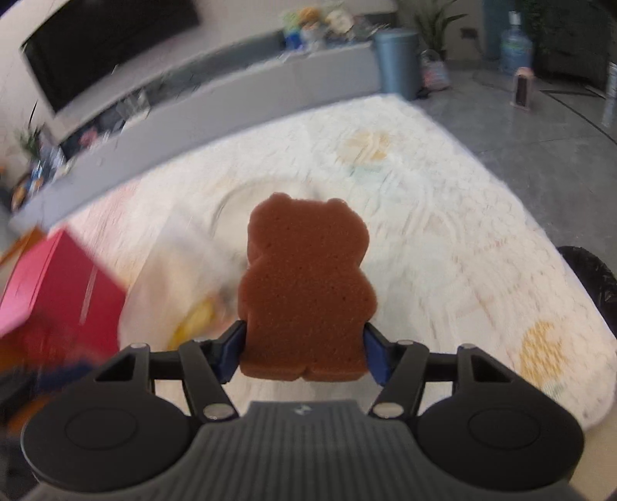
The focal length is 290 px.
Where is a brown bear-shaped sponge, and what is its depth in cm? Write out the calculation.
Position in the image: (306, 289)
Edges: (240, 284), (375, 294)
Apparent size = √((375 − 240)² + (294 − 284)²) = 135 px
Real size ≈ 5.8 cm
Depth = focal length × real size / apparent size = 290 × 5.8 / 135 = 12.5 cm
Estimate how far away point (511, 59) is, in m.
1.30
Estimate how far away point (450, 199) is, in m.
0.27
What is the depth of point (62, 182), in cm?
144.0
